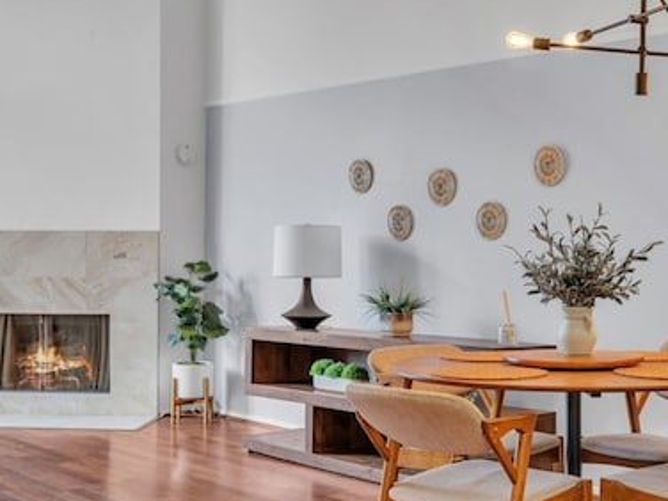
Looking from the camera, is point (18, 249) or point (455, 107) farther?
point (18, 249)

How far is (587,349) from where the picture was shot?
3.29 m

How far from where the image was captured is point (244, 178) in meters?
7.09

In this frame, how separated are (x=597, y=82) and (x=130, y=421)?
12.5 feet

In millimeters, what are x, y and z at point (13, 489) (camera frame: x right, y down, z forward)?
(-1484, 1109, 4950)

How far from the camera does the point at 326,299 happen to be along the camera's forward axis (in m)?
6.41

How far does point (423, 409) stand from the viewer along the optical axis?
2.59m

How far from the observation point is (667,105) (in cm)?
452

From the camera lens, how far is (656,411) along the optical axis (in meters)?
4.54

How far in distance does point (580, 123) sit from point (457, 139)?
0.84m

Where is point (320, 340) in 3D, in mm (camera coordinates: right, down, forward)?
(-70, 489, 5665)

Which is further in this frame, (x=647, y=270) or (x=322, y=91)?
(x=322, y=91)

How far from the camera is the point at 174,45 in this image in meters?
7.27

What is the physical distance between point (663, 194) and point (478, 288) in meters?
1.22

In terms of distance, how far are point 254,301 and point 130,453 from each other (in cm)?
149

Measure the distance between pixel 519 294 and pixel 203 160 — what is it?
3054 millimetres

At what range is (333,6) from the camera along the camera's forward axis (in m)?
6.33

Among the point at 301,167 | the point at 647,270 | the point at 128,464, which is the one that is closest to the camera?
the point at 647,270

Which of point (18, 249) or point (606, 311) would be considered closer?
point (606, 311)

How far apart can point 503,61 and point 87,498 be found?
2927 millimetres

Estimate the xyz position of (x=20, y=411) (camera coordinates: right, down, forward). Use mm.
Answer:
(-2109, 1083, 7172)

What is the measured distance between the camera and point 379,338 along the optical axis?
533 cm

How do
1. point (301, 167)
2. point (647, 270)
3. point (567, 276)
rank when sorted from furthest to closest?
point (301, 167), point (647, 270), point (567, 276)
